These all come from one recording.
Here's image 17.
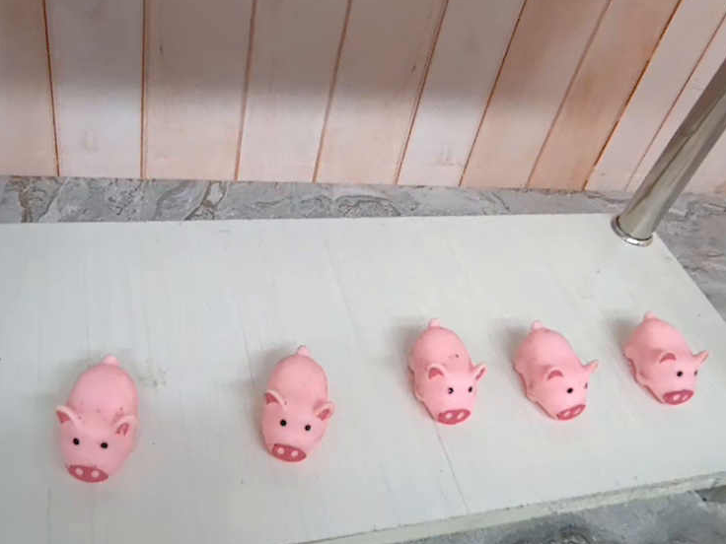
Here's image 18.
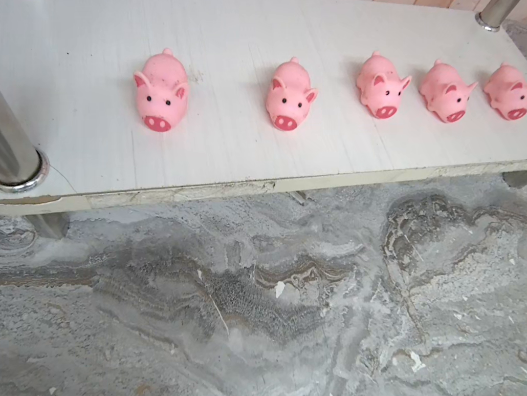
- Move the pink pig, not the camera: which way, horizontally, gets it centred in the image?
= right
